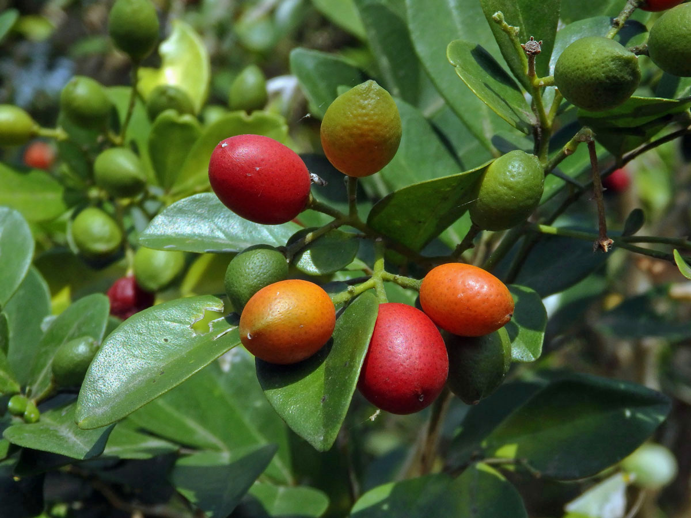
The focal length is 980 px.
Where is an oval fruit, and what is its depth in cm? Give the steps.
Position in the image: (403, 360)
Opposite edges: (400, 413), (407, 305)
Apparent span = √((407 − 400)² + (413 − 305)²) = 108 px
Real span ≈ 1.2 cm
Depth = focal length × real span / apparent span = 980 × 1.2 / 108 = 10.9 cm
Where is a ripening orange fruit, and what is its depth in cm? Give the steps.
Position in the image: (287, 321)
Opposite edges: (239, 339), (332, 304)
Apparent span = √((332 − 239)² + (339 − 304)²) = 99 px
Real span ≈ 1.1 cm
Depth = focal length × real span / apparent span = 980 × 1.1 / 99 = 10.9 cm
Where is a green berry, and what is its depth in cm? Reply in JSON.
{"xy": [120, 172], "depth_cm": 16.8}
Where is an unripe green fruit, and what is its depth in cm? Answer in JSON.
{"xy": [596, 73], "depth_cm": 10.9}
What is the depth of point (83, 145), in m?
0.188
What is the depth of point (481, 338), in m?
0.118
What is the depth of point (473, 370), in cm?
11.7
